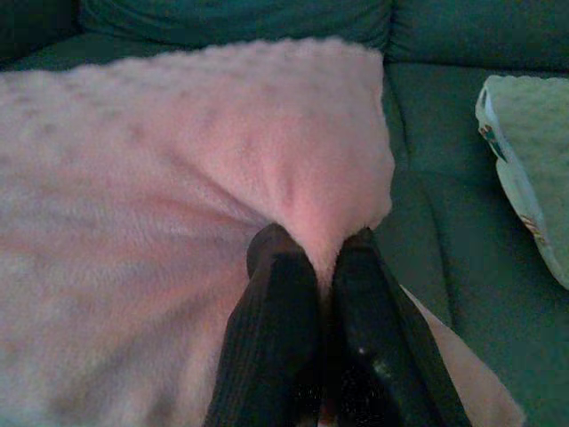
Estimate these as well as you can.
How far into the scene is point (52, 334), counting from the camera? Tell me briefly.

Along the camera's viewing axis, point (52, 334) is 80 mm out.

How much distance separates the camera from the pillow at (178, 160)? Use a full sentence.

The pillow at (178, 160) appears at a camera distance of 104 mm.

From where the camera sits, does point (137, 213) lie nearer than point (208, 33)? Reply YES or NO.

YES.

Give me the depth of point (492, 230). Tell me briefly.

The distance between the lens and point (492, 230) is 325 mm.

Give me the range from the camera to point (412, 47). Tell me briefly.

The depth at point (412, 47) is 566 mm.

What's the 3D distance point (33, 403) to the pillow at (178, 160)? Use a full sentence.

Measured point to point, point (33, 403) and the pillow at (178, 160) are 65 mm apart.

please estimate depth for point (33, 403)
Tell me briefly.

The depth at point (33, 403) is 73 mm.

